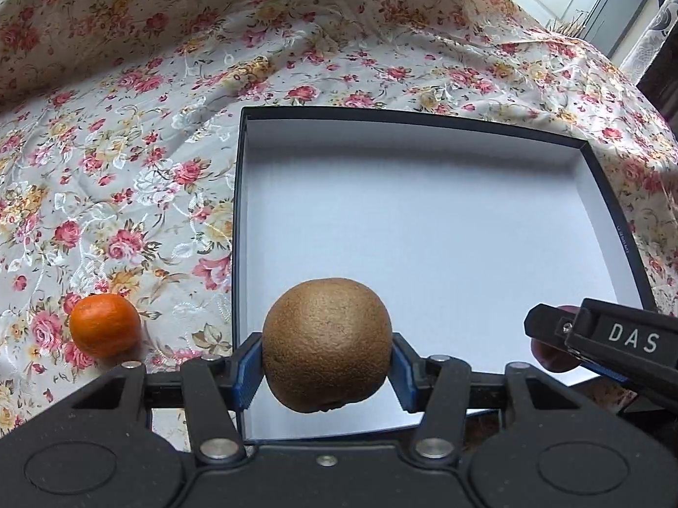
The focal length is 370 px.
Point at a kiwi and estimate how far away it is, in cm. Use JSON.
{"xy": [326, 333], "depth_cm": 11.5}
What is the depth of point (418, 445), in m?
0.060
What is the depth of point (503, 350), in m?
0.217
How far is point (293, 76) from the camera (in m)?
0.317
